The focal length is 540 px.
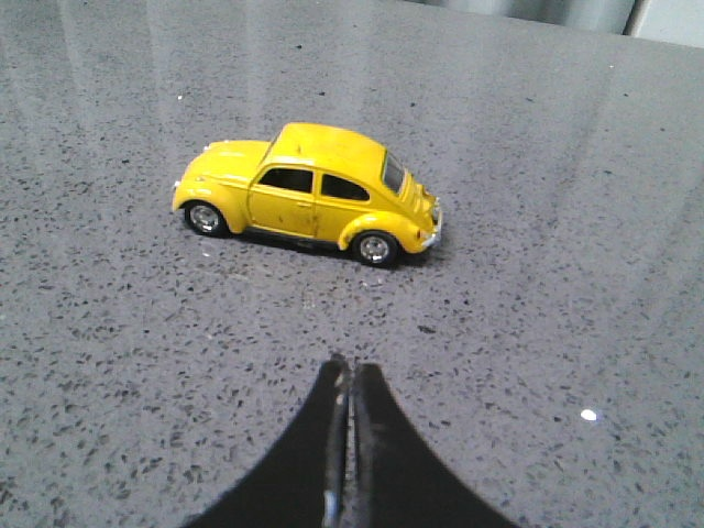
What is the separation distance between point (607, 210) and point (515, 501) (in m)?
0.174

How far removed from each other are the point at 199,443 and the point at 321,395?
66 millimetres

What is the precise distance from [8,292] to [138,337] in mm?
50

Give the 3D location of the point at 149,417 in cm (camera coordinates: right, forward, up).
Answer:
(-5.7, 15.1, -4.6)

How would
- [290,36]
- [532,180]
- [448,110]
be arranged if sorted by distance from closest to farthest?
[532,180] → [448,110] → [290,36]

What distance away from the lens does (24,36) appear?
0.371m

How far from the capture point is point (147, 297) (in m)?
0.187

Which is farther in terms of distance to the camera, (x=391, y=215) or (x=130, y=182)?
(x=130, y=182)

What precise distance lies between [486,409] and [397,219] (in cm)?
7.7

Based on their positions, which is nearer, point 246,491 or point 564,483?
point 246,491

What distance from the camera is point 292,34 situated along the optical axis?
44.2 centimetres

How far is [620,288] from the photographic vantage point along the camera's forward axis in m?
0.220

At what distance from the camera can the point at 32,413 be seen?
148 millimetres

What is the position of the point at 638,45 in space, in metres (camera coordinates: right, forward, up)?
(0.276, 0.531, 0.202)

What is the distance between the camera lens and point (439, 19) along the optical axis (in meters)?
0.533

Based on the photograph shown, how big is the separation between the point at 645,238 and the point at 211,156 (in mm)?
199

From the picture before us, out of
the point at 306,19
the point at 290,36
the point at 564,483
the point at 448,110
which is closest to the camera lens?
the point at 564,483

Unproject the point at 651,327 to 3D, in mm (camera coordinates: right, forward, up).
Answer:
(110, 203, -28)

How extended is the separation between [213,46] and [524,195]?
256mm

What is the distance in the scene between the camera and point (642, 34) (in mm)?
560

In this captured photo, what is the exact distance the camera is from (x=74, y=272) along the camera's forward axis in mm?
194

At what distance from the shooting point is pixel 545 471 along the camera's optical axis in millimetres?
151

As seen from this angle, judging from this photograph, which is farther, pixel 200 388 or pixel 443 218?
pixel 443 218
